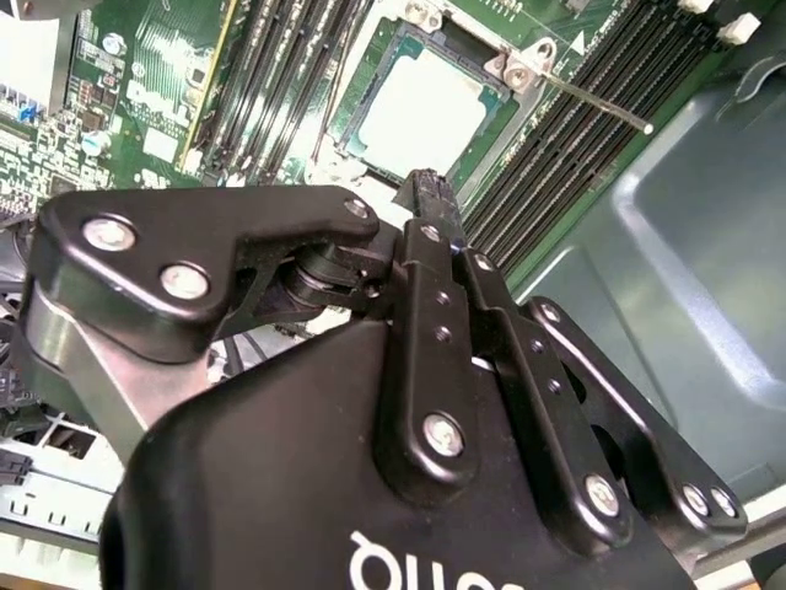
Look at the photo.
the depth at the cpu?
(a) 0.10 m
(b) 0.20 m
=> b
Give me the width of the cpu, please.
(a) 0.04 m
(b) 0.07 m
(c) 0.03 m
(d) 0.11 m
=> a
